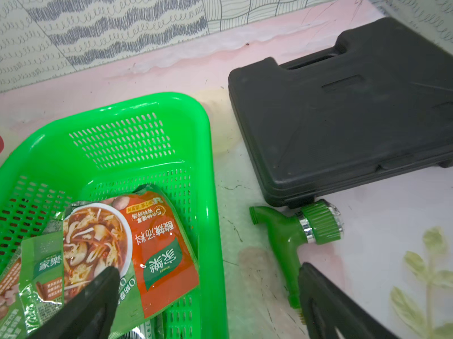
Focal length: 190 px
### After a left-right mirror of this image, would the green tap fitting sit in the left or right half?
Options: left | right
left

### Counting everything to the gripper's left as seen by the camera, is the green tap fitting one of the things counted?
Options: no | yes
no

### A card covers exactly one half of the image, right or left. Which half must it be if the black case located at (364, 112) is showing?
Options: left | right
left

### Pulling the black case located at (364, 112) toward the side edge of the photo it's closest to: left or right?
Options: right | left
right

